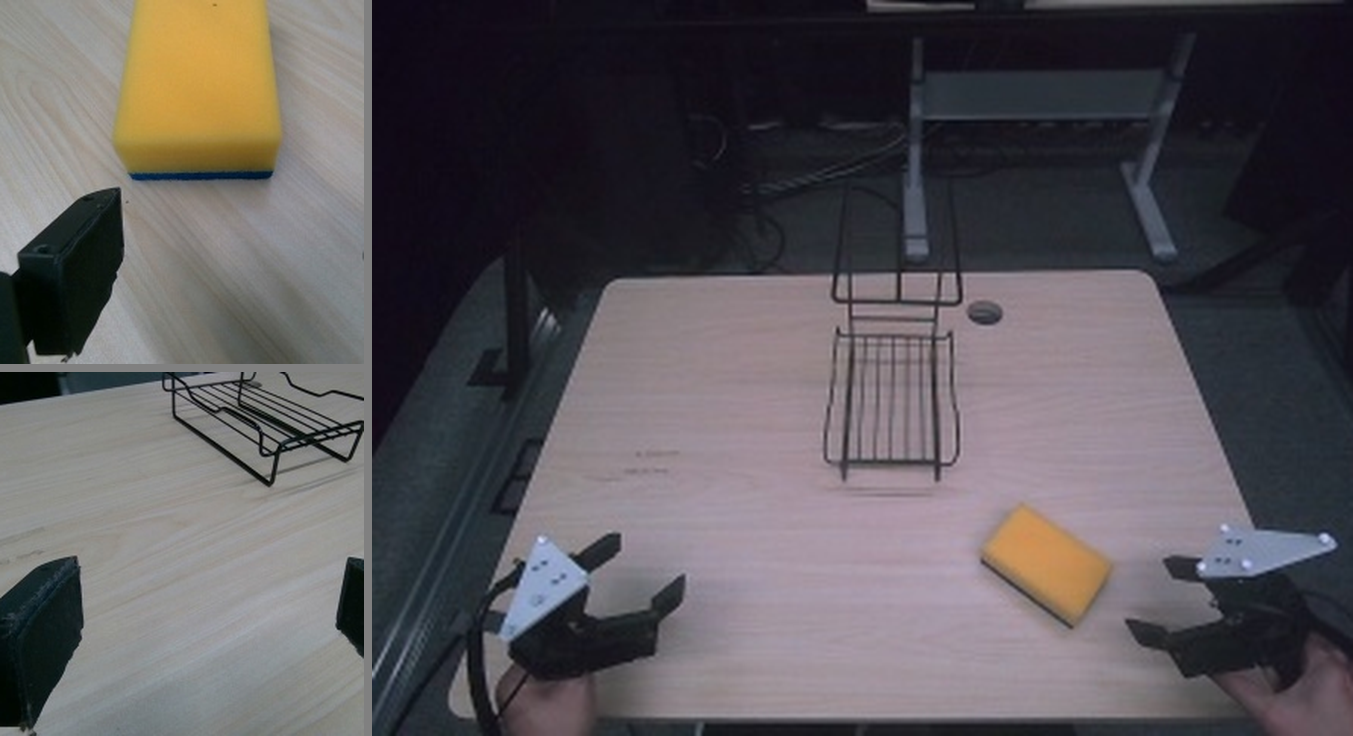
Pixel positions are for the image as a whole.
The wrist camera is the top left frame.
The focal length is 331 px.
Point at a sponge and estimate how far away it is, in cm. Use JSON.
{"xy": [199, 84], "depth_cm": 14.5}
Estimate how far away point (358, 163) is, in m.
0.162
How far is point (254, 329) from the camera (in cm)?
13.2
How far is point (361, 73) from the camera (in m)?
0.186
